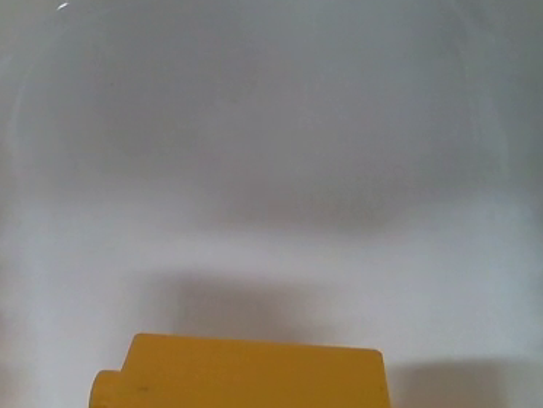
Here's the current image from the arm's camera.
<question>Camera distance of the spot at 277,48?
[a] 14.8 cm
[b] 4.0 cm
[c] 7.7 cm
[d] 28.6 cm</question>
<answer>a</answer>
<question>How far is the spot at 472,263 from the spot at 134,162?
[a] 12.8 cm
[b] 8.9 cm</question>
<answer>b</answer>
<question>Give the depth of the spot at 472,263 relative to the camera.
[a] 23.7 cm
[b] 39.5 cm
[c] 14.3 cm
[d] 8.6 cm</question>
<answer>c</answer>
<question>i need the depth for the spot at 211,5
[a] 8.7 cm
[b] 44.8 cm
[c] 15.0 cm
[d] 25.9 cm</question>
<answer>c</answer>
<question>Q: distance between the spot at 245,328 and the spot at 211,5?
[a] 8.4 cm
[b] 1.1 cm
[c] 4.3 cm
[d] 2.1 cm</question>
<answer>a</answer>
